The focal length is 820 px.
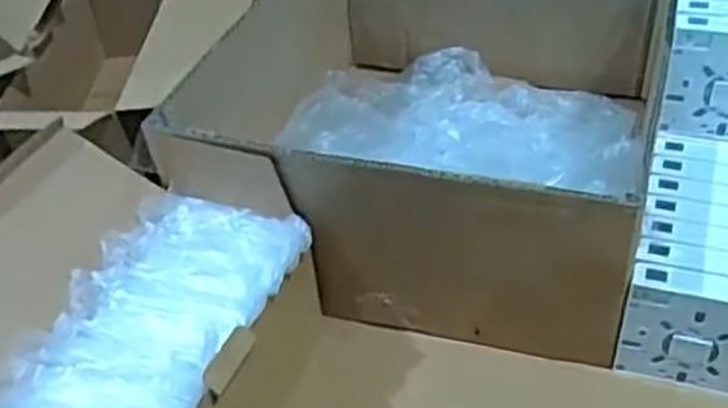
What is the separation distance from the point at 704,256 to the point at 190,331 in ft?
1.011

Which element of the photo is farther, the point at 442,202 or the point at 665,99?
the point at 665,99

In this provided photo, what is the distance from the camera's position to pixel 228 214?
518 millimetres

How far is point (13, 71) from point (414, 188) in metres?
0.383

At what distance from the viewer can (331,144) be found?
0.642 metres

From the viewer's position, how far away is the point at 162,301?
0.485m

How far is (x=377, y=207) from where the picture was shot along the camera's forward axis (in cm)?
49.4

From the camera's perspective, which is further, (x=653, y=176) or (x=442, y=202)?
(x=653, y=176)

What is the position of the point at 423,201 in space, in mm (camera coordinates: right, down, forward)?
(35, -2, 479)

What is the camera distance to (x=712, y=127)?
1.824 ft

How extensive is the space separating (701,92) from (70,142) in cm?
42.1

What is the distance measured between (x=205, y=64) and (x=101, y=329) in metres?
0.199

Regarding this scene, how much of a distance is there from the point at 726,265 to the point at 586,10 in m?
0.307

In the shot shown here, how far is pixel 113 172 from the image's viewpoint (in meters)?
0.541

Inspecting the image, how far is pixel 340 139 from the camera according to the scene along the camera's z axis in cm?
64.8

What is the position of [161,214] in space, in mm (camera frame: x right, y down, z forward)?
(-125, 6, 521)

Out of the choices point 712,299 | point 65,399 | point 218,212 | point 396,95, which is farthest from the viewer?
point 396,95

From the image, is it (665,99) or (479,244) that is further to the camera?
(665,99)

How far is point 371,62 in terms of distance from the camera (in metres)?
0.822

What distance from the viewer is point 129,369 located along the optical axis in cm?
44.1

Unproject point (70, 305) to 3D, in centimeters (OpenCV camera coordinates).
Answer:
(-16.3, 5.7, 47.4)

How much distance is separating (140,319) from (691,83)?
0.387 metres

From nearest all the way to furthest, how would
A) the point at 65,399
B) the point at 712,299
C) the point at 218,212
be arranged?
the point at 65,399
the point at 712,299
the point at 218,212
